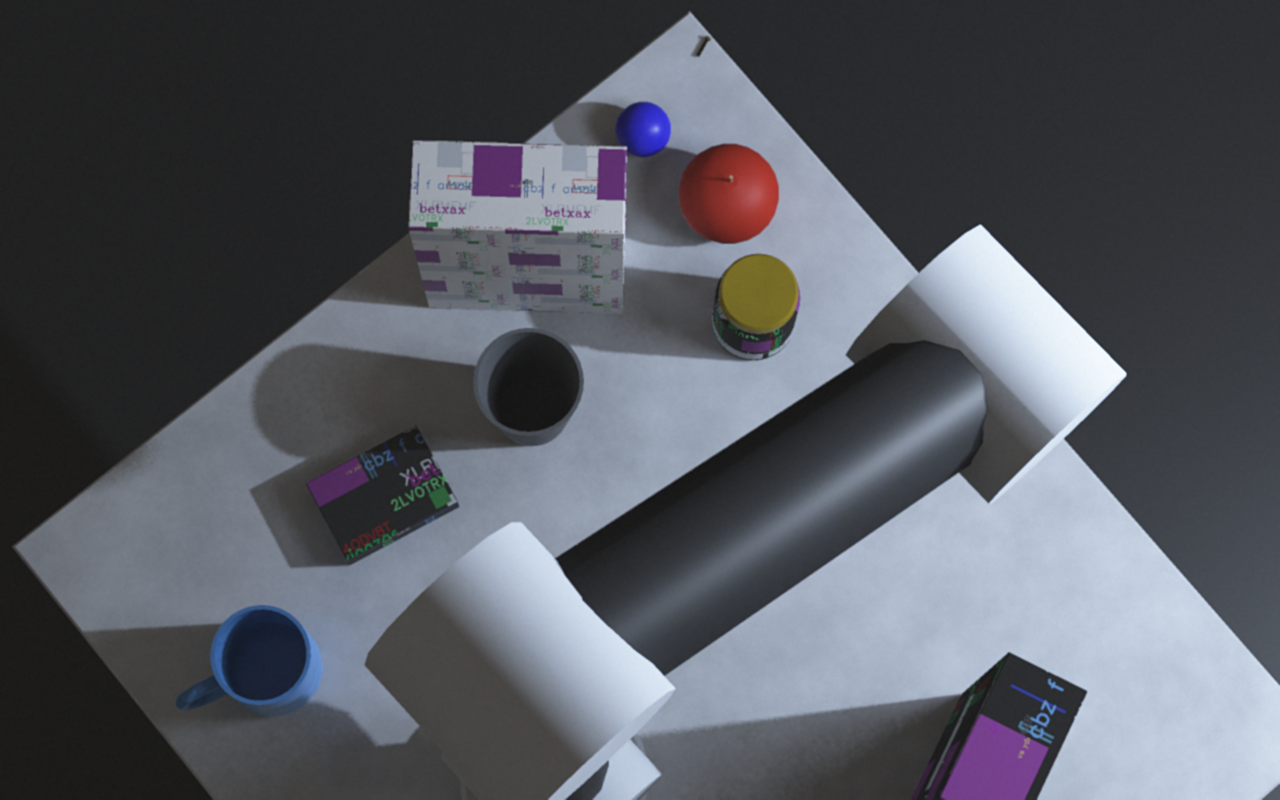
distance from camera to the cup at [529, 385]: 2.2 m.
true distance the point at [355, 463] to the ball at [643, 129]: 0.3 m.
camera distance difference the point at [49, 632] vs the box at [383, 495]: 0.8 m.
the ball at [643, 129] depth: 2.2 m.
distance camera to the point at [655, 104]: 2.2 m.
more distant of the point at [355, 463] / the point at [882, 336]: The point at [355, 463].
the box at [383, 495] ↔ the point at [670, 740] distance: 0.3 m.
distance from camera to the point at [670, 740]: 2.1 m.
